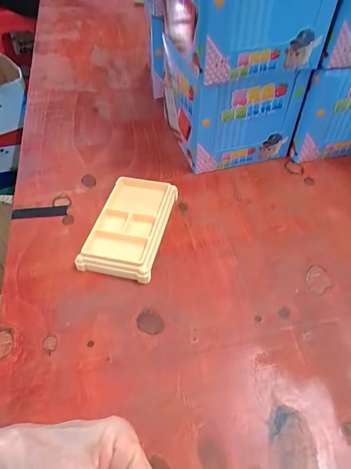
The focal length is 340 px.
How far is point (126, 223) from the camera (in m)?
0.382
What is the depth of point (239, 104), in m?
0.420
